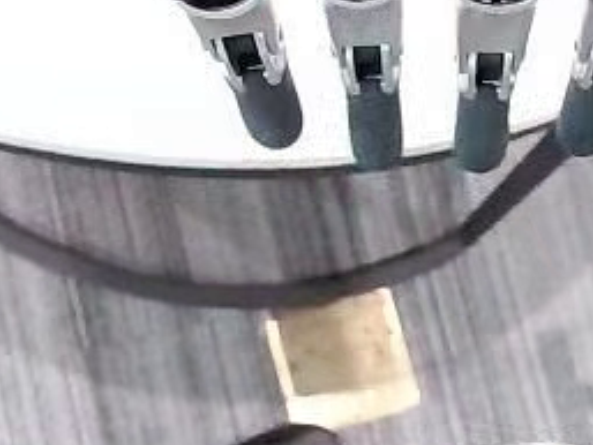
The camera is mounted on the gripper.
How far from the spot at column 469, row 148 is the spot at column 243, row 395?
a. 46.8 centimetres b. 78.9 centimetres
a. 46.8 centimetres

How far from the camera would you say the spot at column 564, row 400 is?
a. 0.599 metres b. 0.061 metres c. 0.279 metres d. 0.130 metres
a. 0.599 metres

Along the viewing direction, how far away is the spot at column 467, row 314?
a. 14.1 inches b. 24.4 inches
b. 24.4 inches

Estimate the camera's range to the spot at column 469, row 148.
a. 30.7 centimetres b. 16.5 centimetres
b. 16.5 centimetres

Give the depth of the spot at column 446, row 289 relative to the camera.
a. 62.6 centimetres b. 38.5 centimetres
a. 62.6 centimetres

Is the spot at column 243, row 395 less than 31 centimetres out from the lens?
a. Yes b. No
b. No

